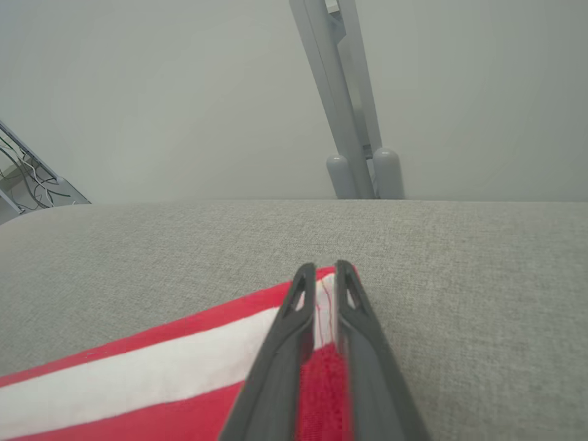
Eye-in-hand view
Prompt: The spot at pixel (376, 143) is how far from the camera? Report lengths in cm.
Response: 44.9 centimeters

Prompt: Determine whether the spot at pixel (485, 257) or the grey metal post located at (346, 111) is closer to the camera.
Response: the spot at pixel (485, 257)

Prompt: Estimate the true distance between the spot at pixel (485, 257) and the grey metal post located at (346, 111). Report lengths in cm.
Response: 35.2 centimeters

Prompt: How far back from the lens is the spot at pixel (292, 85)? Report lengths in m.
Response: 0.436 meters

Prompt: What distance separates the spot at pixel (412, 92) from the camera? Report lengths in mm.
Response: 377 millimeters

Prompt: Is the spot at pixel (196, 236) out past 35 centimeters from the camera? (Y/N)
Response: N

